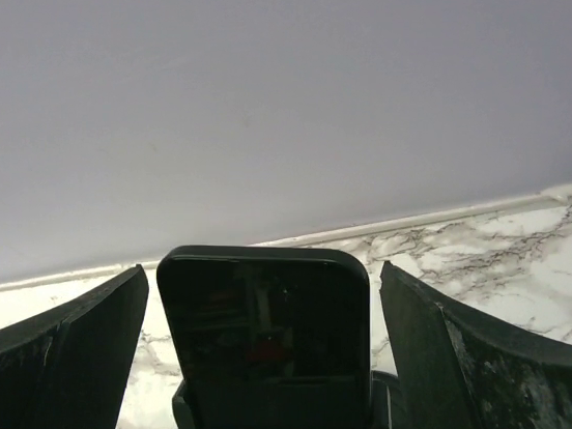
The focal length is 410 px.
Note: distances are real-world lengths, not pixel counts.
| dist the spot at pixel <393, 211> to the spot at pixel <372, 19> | 22.0cm |
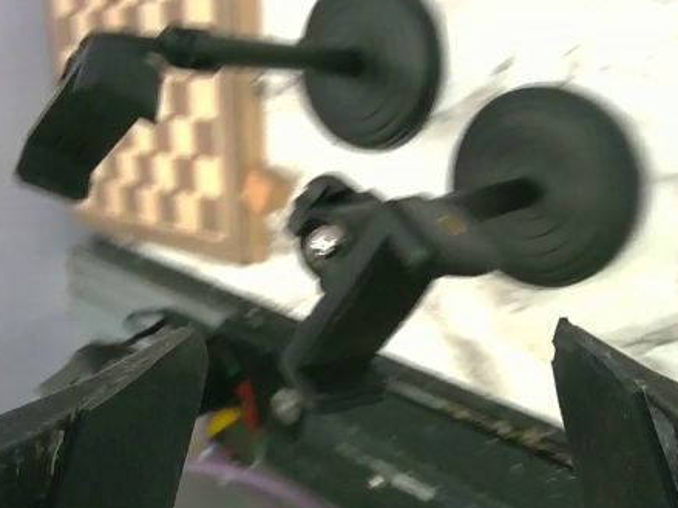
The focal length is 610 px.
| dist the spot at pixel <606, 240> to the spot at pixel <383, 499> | 27.6cm |
